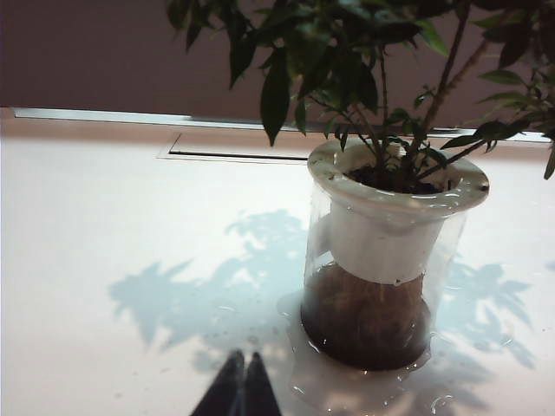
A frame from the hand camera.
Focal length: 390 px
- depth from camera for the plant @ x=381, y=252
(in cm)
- 24 cm.
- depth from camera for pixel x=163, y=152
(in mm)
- 605 mm.
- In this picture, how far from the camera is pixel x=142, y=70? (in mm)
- 665 mm.
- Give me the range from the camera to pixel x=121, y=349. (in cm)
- 28 cm.
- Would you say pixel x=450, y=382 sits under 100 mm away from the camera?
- No.
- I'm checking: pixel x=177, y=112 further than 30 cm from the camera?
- Yes.
